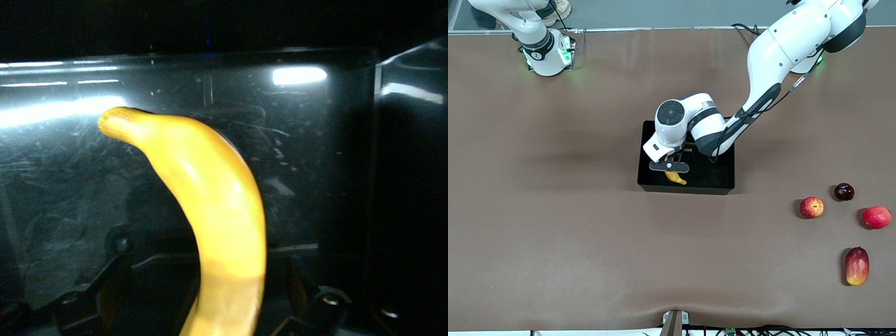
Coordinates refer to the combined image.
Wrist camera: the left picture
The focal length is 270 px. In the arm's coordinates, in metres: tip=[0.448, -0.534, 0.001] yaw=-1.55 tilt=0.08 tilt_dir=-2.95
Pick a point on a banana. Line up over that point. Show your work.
Banana: pixel (216, 224)
Going straight down, the gripper lands at: (209, 273)
Offset right in the picture ≈ 0.006 m
Offset up in the picture ≈ 0.044 m
Picture right, in the arm's axes = (cos(yaw), sin(yaw)) = (cos(-1.55), sin(-1.55)) = (0.021, -1.000)
Picture up, in the arm's axes = (-sin(yaw), cos(yaw)) = (1.000, 0.021)
Move = offset right · picture right + offset up · picture up = 0.006 · (0.021, -1.000) + 0.044 · (1.000, 0.021) = (0.044, -0.005) m
New position = tip + move = (0.448, -0.534) + (0.044, -0.005) = (0.492, -0.539) m
Distance to move = √(0.044² + (-0.005)²) = 0.044 m
Already lined up (within 0.02 m)? 0.044 ≥ 0.02, so no
